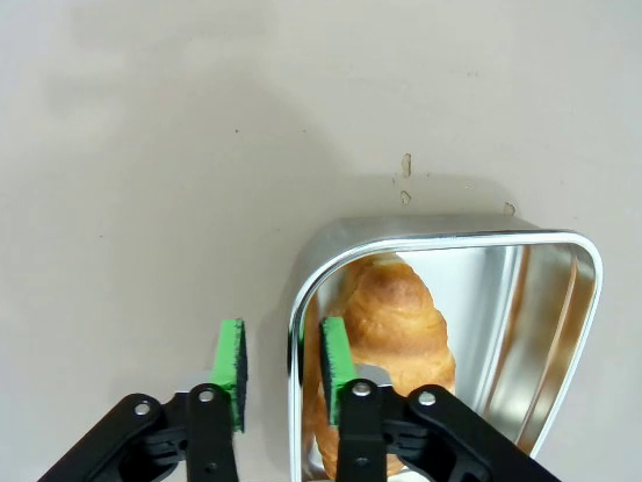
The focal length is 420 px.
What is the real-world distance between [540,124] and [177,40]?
0.534 ft

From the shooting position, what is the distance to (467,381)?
225 millimetres

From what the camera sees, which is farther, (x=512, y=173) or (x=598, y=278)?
(x=512, y=173)

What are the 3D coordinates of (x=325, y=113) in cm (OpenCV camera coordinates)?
(0.2, -5.0, 16.1)

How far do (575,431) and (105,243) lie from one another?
1.147 ft

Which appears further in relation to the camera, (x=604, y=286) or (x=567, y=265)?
(x=604, y=286)

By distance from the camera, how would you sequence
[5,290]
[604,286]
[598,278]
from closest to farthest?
1. [598,278]
2. [5,290]
3. [604,286]

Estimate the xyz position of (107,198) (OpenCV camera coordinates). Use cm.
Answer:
(-9.0, -1.8, 16.1)

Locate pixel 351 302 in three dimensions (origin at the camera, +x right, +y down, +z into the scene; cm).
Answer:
(1.2, 2.5, 17.1)

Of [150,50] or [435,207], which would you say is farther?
[435,207]

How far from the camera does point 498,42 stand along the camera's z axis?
0.158 meters

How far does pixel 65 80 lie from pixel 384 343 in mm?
169

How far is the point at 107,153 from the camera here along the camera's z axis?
0.508ft

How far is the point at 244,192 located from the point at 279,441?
0.480 feet

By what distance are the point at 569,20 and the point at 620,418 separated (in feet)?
1.058

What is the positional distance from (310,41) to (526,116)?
0.336ft

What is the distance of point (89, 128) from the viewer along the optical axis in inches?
5.89

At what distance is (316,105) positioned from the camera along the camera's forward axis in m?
0.159

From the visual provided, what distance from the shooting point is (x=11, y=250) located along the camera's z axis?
16.2 centimetres

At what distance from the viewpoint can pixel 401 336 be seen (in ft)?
0.539

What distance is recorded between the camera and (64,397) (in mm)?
196

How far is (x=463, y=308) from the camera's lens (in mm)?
204

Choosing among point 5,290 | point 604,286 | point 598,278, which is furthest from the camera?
point 604,286
